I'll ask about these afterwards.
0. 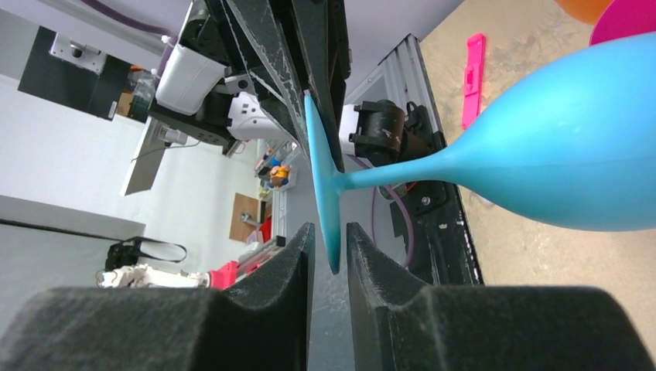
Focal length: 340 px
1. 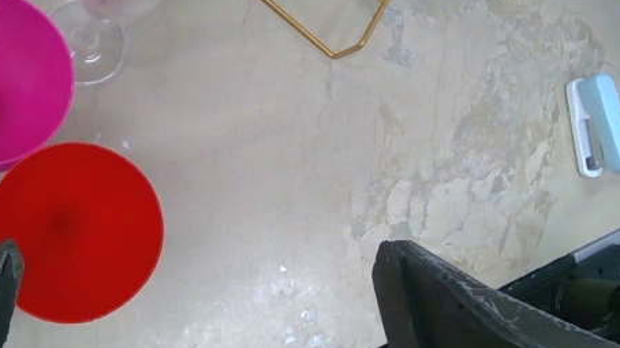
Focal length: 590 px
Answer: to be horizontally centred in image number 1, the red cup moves right.
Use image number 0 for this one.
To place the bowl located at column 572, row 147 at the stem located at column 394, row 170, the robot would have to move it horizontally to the left in the image.
